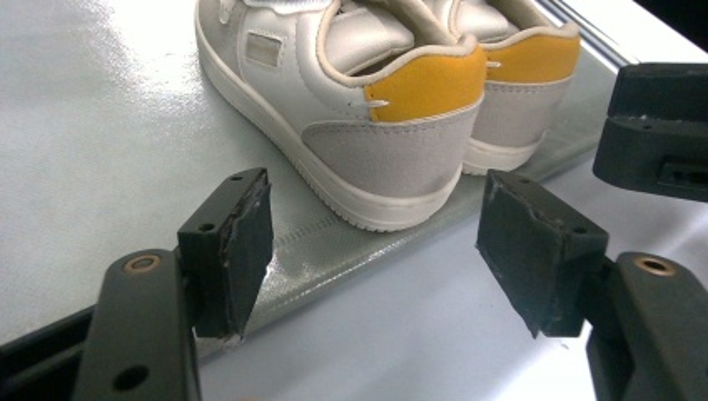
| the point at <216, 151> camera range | 15.8 centimeters. |
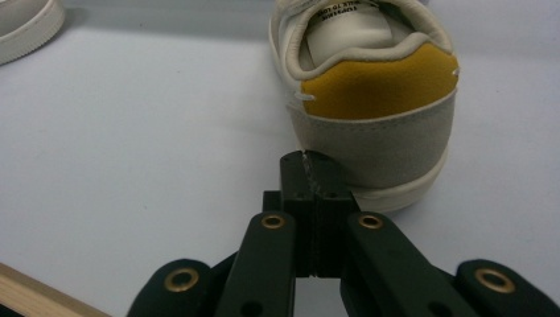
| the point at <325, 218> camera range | 7.3 centimeters. |
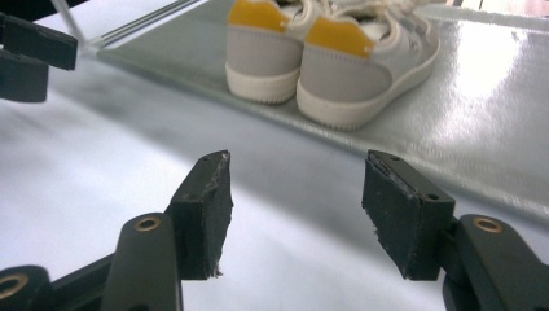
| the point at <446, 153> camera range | 18.2 centimeters. |
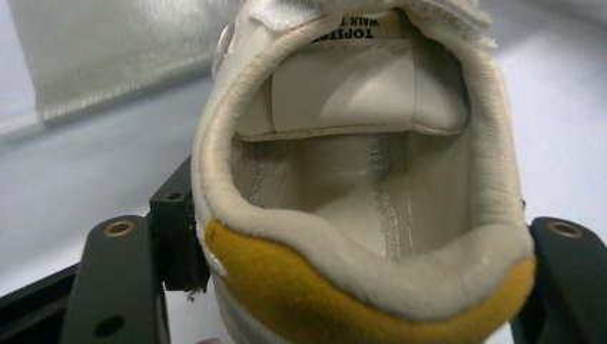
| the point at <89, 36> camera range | 17.8 centimeters. |
